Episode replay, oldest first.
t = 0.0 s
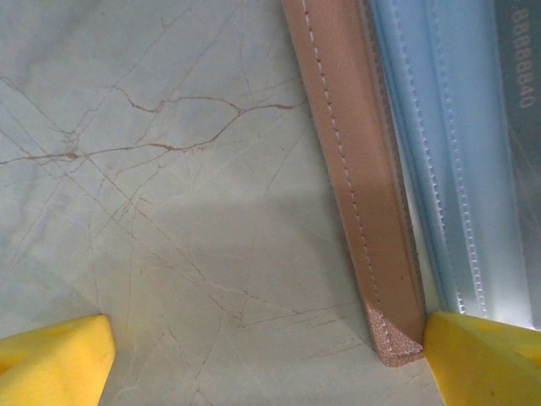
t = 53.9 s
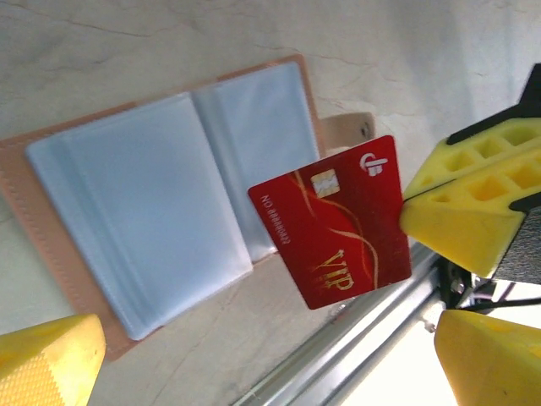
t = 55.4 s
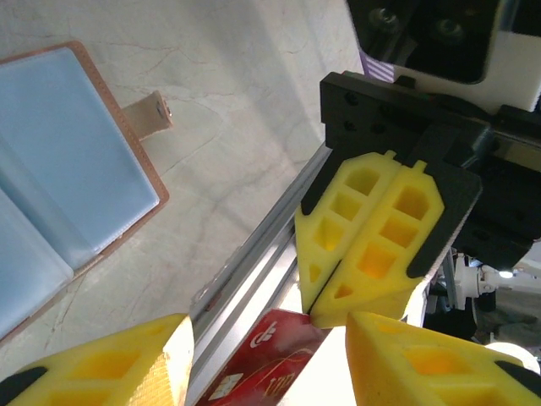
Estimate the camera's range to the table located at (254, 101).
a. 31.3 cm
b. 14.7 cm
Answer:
a.
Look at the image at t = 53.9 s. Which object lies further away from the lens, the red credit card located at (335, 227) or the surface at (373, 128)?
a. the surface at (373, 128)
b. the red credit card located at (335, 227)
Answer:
a.
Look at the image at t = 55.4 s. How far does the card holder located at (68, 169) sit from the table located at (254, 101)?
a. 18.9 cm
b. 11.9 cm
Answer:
a.
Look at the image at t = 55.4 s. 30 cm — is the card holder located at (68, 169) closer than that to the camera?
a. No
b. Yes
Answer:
b.
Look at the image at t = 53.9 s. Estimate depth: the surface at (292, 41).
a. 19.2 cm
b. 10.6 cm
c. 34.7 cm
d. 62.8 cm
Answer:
a.
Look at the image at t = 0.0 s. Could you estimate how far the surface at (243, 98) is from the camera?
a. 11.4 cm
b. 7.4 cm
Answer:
b.
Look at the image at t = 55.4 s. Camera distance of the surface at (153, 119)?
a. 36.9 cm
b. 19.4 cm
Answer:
b.
